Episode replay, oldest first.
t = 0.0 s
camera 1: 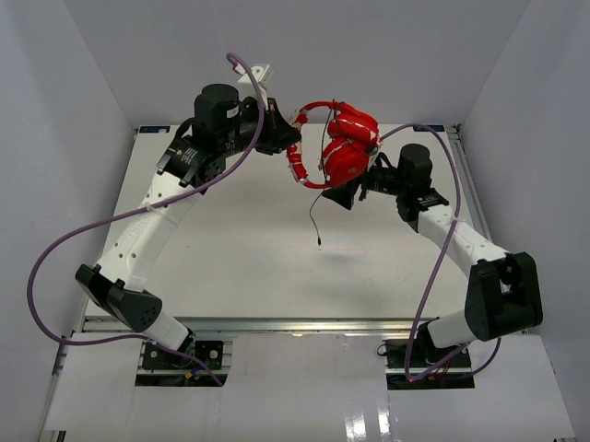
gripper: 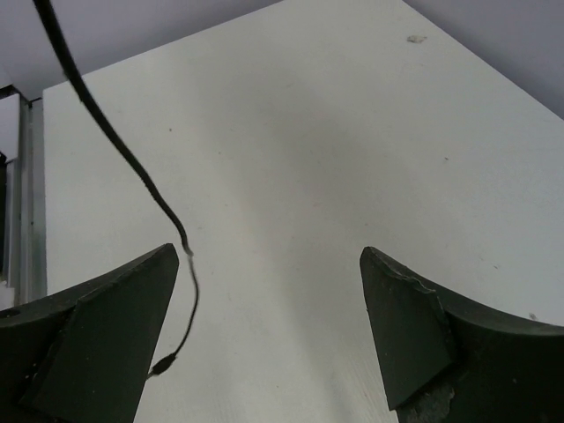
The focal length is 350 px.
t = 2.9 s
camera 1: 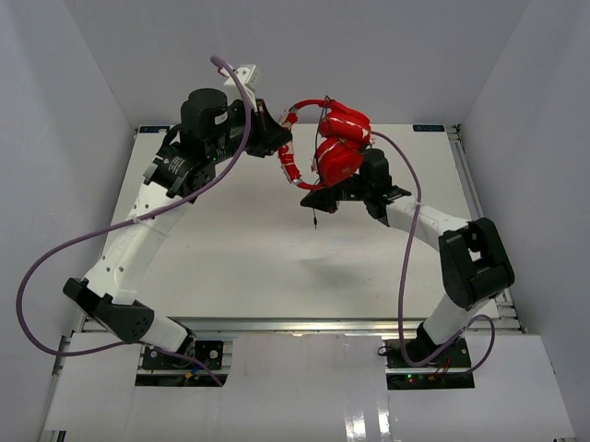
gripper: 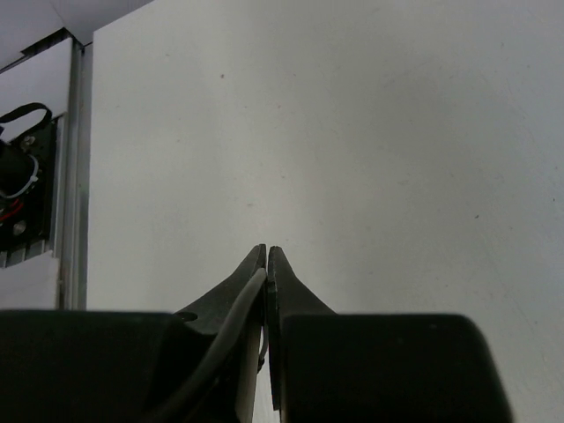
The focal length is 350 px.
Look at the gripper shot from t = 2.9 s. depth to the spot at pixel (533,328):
245 mm
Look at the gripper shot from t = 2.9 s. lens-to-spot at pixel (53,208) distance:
442 mm
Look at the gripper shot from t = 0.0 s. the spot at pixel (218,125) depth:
538 mm
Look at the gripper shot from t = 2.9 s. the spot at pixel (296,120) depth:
387 mm
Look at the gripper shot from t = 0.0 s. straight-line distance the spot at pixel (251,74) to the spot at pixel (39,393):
598 mm
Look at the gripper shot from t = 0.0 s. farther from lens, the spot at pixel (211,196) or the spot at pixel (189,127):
The spot at pixel (189,127)
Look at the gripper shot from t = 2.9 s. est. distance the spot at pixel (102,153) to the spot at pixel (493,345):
488 mm
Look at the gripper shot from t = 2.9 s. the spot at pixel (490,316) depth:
255 mm
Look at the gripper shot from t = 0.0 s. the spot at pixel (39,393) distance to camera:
67 mm
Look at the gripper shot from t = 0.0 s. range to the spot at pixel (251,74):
594 mm
